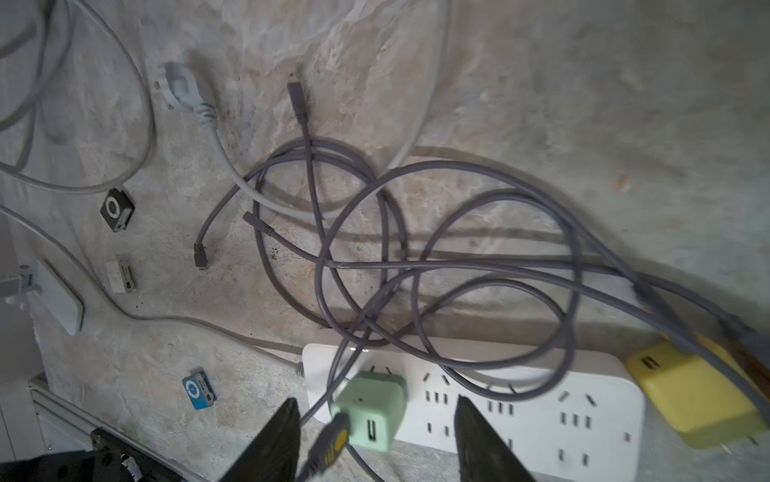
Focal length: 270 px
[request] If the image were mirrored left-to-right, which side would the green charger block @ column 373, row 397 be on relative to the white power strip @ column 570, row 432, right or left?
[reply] Right.
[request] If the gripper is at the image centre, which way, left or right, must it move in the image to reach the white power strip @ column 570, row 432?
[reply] Right.
